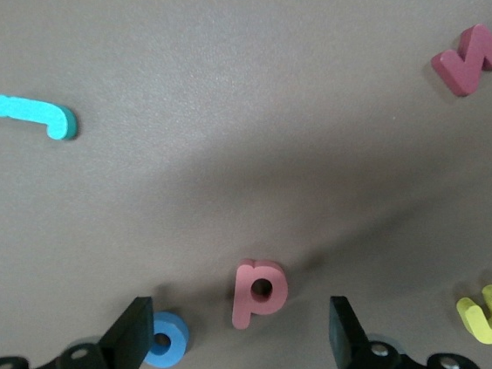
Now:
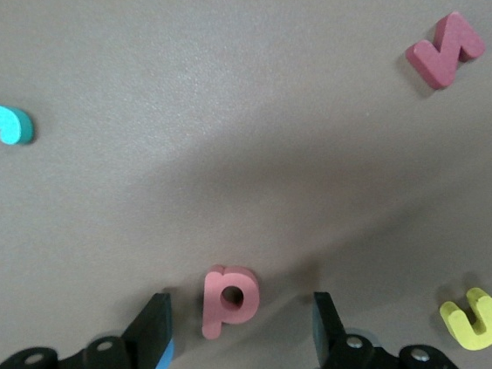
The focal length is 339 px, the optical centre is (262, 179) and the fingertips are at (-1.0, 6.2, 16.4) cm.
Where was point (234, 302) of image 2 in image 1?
[262, 294]
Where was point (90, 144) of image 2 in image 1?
[130, 140]
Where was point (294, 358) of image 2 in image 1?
[314, 351]
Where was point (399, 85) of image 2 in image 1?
[424, 91]
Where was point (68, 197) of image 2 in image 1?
[107, 191]
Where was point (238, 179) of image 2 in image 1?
[271, 176]
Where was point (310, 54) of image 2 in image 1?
[342, 60]
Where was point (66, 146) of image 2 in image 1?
[107, 142]
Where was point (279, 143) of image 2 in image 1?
[310, 143]
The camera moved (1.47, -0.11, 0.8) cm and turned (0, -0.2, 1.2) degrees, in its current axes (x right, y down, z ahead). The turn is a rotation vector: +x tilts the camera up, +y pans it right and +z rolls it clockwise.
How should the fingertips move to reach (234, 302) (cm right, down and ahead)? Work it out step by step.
In image 1: (262, 294)
Lens distortion: small
With the camera's turn undone = (262, 294) rotated by (0, 0.2, -1.2) degrees = (266, 294)
Parallax in x = 266 - 234 = 32 px
Pixels from centre = 266 - 262 = 4 px
Depth = (focal length * move right - pixels from centre * move ahead) / parallax = (339 * 1.47 - 4 * 0.8) / 32 = (498.33 - 3.2) / 32 = 495.13 / 32 = 15.5 cm
Right of the camera = (x - centre x) * depth / focal length = (234 - 262) * 15.5 / 339 = -1.3 cm
Down from the camera = (y - centre y) * depth / focal length = (302 - 179) * 15.5 / 339 = 5.6 cm
Offset = (right, down, depth) - fingertips = (-1.3, 5.6, 15.5) - (-1.0, 6.2, 16.4) = (-0.3, -0.6, -0.9) cm
Would closing now pinch that exact spot? yes
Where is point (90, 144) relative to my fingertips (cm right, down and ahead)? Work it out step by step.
In image 1: (130, 140)
Lens distortion: small
With the camera's turn undone = (130, 140) rotated by (0, 0.2, -1.2) degrees = (131, 143)
Parallax in x = 131 - 90 = 41 px
Pixels from centre = 131 - 262 = -131 px
Depth = (focal length * move right - pixels from centre * move ahead) / parallax = (339 * 1.47 - (-131) * 0.8) / 41 = (498.33 - (-104.8)) / 41 = 603.13 / 41 = 14.7 cm
Right of the camera = (x - centre x) * depth / focal length = (90 - 262) * 14.7 / 339 = -7.5 cm
Down from the camera = (y - centre y) * depth / focal length = (144 - 179) * 14.7 / 339 = -1.5 cm
Offset = (right, down, depth) - fingertips = (-7.5, -1.5, 14.7) - (-1.0, 6.2, 16.4) = (-6.5, -7.7, -1.7) cm
Would closing now pinch that exact spot? no
